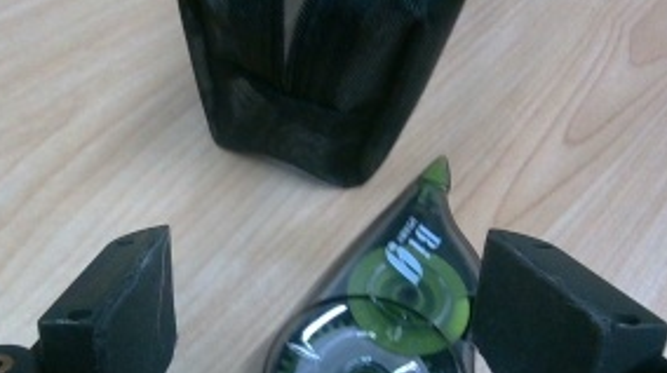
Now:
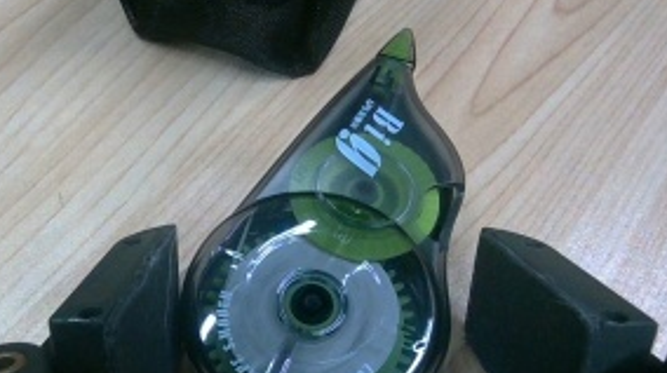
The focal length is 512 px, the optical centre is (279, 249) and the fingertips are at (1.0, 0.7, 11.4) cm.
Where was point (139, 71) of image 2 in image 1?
[218, 175]
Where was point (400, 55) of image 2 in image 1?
[438, 179]
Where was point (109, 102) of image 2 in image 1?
[193, 200]
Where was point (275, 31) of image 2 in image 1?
[334, 151]
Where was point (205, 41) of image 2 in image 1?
[273, 153]
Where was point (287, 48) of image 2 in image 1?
[343, 164]
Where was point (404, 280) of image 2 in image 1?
[438, 372]
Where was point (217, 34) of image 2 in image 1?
[283, 149]
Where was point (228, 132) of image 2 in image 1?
[292, 233]
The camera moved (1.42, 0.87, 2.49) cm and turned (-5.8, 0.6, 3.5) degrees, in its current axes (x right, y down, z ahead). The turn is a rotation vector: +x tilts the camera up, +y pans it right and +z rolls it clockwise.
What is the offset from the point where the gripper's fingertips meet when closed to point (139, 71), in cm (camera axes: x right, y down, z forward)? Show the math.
Match in image 1: (218, 175)
Lens distortion: small
With the camera's turn undone = (218, 175) rotated by (5.8, -0.6, -3.5) degrees = (205, 125)
Disparity in x = 205 - 139 = 66 px
Pixels from centre = 205 - 279 = -74 px
Depth = (focal length * move right - pixels from centre * move ahead) / disparity = (512 * 1.42 - (-74) * 2.49) / 66 = (727.04 - (-184.26)) / 66 = 911.3 / 66 = 13.8 cm
Right of the camera = (x - centre x) * depth / focal length = (139 - 279) * 13.8 / 512 = -3.8 cm
Down from the camera = (y - centre y) * depth / focal length = (71 - 249) * 13.8 / 512 = -4.8 cm
From the fingertips = (right, down, depth) - fingertips = (-3.8, -4.8, 13.8) - (1.0, 0.7, 11.4) = (-4.8, -5.5, 2.4) cm
Would the fingertips close on that exact spot? no
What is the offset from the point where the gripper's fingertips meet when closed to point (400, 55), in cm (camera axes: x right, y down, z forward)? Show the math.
Match in image 1: (438, 179)
Lens distortion: small
With the camera's turn undone = (438, 179) rotated by (5.8, -0.6, -3.5) degrees = (429, 116)
Disparity in y = 116 - 55 = 61 px
Pixels from centre = 116 - 249 = -133 px
Depth = (focal length * move down - pixels from centre * move ahead) / disparity = (512 * 0.87 - (-133) * 2.49) / 61 = (445.44 - (-331.17)) / 61 = 776.61 / 61 = 12.7 cm
Right of the camera = (x - centre x) * depth / focal length = (400 - 279) * 12.7 / 512 = 3.0 cm
Down from the camera = (y - centre y) * depth / focal length = (55 - 249) * 12.7 / 512 = -4.8 cm
From the fingertips = (right, down, depth) - fingertips = (3.0, -4.8, 12.7) - (1.0, 0.7, 11.4) = (2.0, -5.5, 1.3) cm
Would the fingertips close on that exact spot? no
